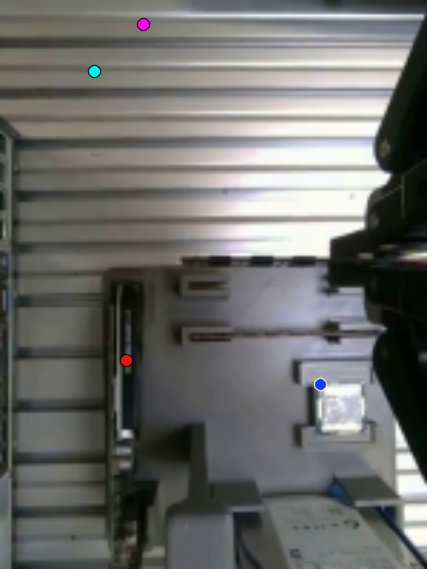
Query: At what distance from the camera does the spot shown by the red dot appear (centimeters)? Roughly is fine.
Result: 24
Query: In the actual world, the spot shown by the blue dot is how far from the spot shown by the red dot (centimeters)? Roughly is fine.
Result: 14
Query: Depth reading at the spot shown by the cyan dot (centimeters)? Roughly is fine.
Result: 32
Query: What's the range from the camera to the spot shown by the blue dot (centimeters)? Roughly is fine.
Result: 30
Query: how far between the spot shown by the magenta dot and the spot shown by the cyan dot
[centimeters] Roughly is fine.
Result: 5
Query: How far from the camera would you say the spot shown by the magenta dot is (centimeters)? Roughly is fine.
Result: 33
